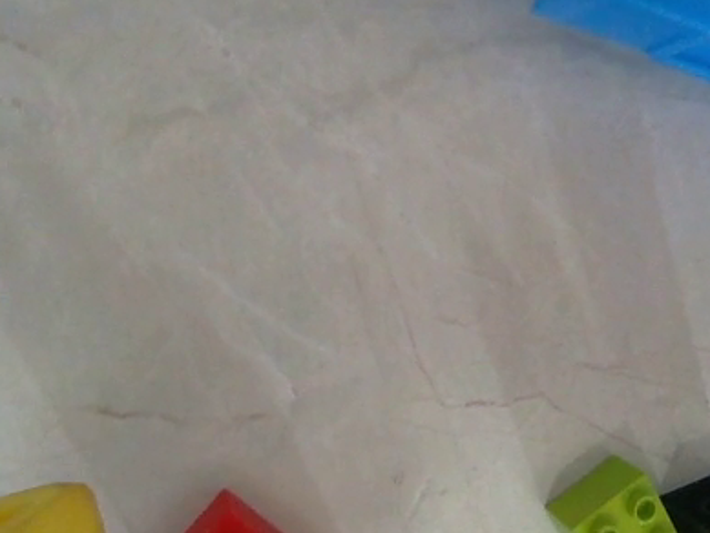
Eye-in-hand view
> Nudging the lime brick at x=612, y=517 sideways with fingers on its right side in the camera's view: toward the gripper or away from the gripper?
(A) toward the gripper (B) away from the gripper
A
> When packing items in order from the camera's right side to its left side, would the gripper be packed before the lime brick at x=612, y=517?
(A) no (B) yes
A
